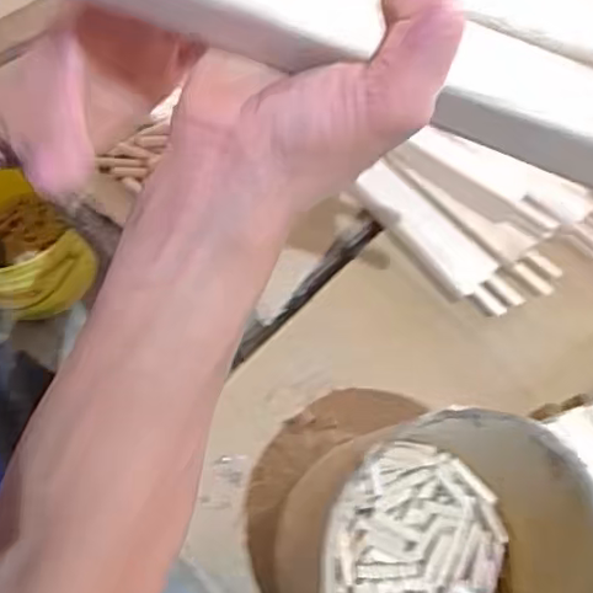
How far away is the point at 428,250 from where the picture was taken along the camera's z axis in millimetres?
741

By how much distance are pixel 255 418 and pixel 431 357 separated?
0.179 m

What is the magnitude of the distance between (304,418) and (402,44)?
485 mm

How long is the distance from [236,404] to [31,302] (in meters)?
0.729

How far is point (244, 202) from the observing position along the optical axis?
0.902ft

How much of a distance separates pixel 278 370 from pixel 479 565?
0.235 meters

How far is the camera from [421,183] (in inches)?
28.76

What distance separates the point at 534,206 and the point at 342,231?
0.182 metres

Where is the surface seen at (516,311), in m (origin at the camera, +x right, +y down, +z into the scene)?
(0.210, 0.013, 0.748)

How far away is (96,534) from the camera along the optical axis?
303 millimetres

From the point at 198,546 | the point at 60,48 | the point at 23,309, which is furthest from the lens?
the point at 23,309

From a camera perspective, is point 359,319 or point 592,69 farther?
point 359,319

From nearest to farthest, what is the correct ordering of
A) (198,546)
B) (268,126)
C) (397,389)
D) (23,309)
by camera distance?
(268,126) < (198,546) < (397,389) < (23,309)

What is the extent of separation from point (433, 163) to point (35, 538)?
0.526m

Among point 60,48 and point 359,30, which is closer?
point 359,30

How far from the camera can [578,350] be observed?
2.444ft

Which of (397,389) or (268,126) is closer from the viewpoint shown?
(268,126)

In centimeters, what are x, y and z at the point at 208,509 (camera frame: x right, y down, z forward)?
(-7.8, 18.2, 65.2)

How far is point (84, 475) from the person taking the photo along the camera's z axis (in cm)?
30.5

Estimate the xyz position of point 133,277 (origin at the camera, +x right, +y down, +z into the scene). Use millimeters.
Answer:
(-65, -8, 290)

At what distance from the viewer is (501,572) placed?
667mm

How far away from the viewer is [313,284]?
74.4 cm

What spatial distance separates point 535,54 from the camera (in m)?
0.283
